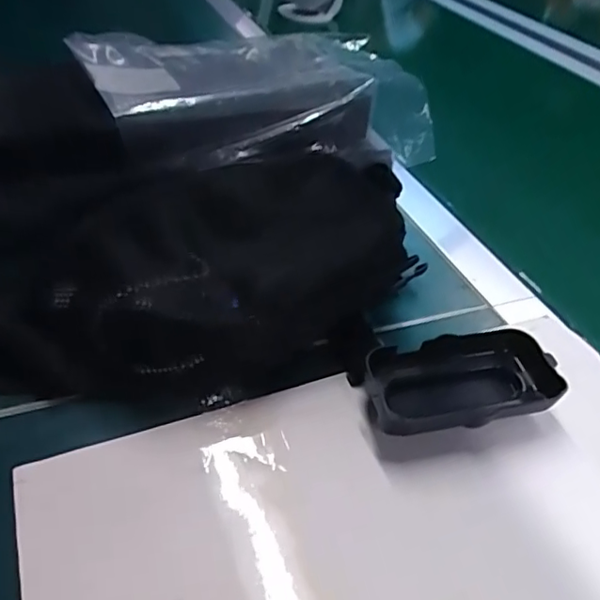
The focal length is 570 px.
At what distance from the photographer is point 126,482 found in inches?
11.16

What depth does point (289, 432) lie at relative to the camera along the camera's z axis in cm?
31.0

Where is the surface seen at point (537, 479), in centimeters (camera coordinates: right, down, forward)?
(12.5, 9.4, 29.8)

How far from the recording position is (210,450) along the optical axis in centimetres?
29.6

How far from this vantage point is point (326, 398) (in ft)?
1.09

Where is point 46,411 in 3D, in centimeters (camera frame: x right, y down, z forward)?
(-13.8, 6.1, 30.8)

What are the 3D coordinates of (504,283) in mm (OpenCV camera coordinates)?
(151, -12, 418)

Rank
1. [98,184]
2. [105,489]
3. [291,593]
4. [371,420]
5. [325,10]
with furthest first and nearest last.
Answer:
[325,10], [98,184], [371,420], [105,489], [291,593]

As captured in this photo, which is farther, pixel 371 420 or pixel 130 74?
pixel 130 74

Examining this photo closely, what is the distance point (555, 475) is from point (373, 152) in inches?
10.75

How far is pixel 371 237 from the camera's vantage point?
39.0 centimetres

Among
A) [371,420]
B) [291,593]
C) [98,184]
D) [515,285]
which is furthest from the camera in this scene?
[515,285]

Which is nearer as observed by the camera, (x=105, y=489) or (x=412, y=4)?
(x=105, y=489)

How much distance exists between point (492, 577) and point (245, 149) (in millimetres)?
302

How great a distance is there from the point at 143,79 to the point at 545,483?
0.38 meters

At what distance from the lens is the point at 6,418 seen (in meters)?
0.30

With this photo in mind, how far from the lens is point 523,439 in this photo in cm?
31.2

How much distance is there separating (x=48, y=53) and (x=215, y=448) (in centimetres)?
34.0

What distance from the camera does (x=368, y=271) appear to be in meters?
0.39

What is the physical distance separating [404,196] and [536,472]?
25.0 cm

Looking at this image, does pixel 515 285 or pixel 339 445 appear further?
pixel 515 285

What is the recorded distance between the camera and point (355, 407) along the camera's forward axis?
12.77 inches

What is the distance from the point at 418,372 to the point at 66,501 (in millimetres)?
199
